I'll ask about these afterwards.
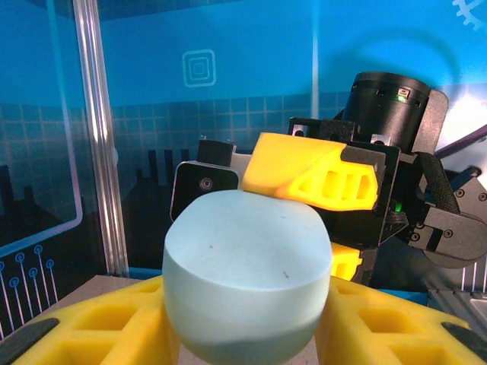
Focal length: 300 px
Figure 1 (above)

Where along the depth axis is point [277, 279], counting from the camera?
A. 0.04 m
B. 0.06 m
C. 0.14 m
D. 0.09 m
B.
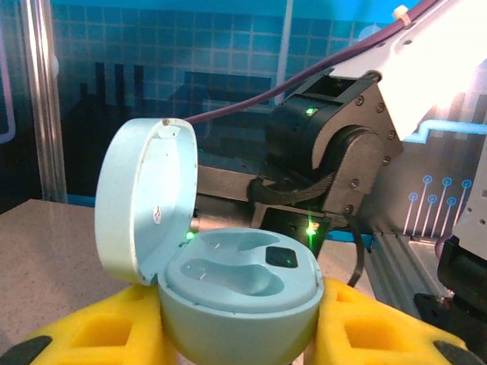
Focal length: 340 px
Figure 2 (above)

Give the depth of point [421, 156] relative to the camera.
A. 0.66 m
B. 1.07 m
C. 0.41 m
A.
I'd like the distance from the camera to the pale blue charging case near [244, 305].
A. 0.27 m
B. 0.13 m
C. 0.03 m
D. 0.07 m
D.
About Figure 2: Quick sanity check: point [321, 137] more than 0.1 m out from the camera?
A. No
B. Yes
B.
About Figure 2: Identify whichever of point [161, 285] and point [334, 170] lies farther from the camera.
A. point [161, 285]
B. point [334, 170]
B.
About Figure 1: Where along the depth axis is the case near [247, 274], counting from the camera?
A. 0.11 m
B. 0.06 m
B.
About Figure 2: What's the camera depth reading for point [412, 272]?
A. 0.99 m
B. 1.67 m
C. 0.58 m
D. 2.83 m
C.
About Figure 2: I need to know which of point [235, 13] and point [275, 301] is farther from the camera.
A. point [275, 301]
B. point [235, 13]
B.
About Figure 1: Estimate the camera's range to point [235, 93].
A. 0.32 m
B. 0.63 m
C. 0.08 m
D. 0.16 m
B.
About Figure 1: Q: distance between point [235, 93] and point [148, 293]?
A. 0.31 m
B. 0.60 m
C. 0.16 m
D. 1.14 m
B.
